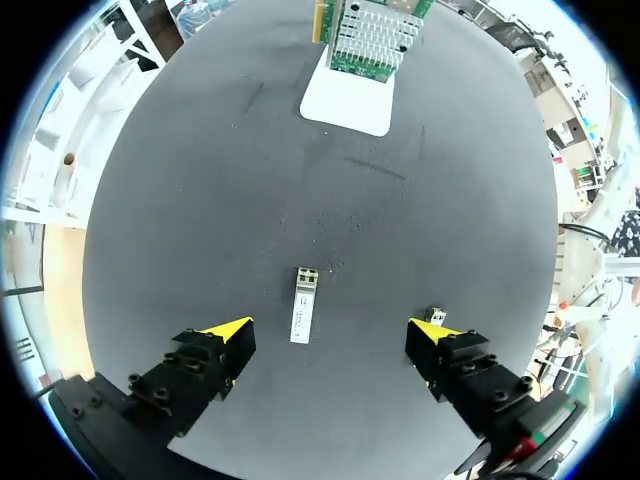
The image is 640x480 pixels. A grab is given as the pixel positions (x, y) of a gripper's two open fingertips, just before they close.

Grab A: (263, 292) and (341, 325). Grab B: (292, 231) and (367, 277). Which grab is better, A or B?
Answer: A

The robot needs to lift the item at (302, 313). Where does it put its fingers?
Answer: [[279, 304], [326, 310]]

